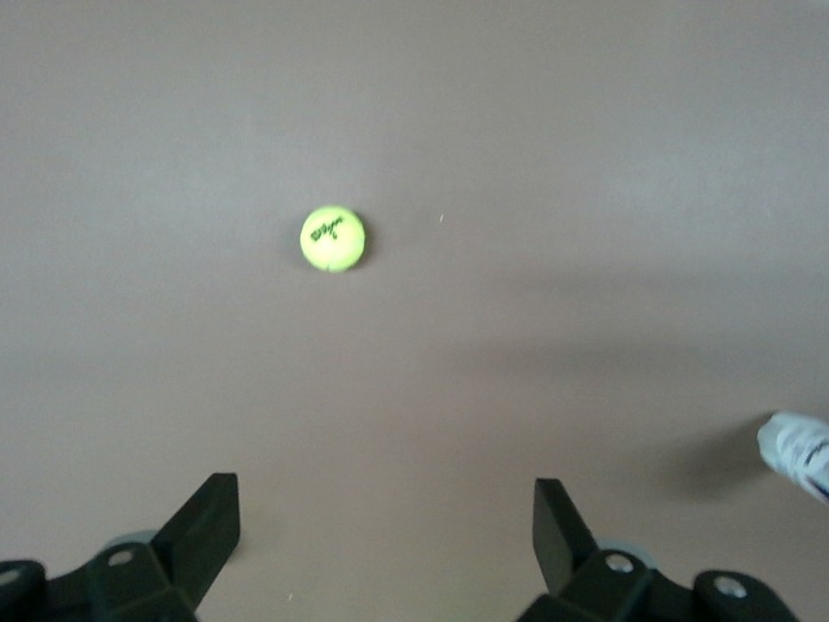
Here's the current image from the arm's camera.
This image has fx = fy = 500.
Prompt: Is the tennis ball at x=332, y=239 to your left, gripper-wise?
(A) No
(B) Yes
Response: B

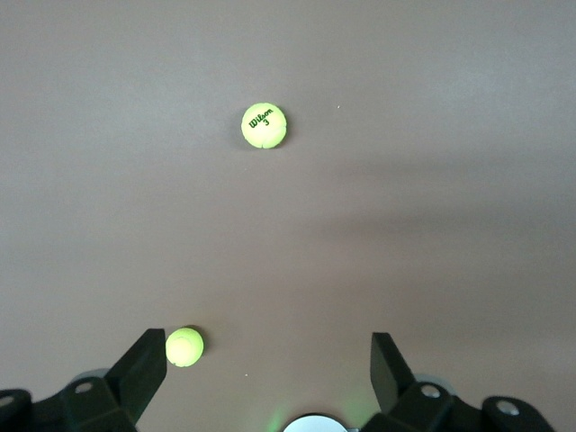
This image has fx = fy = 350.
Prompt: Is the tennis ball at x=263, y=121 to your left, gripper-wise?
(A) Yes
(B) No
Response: A

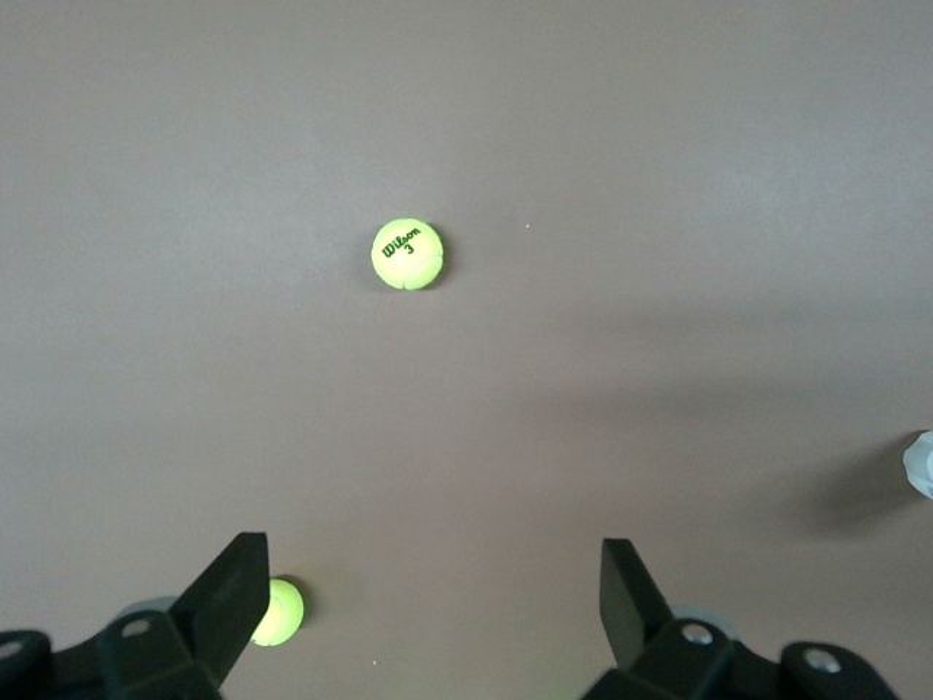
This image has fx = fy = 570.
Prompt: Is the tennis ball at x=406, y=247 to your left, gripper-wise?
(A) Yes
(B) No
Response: A

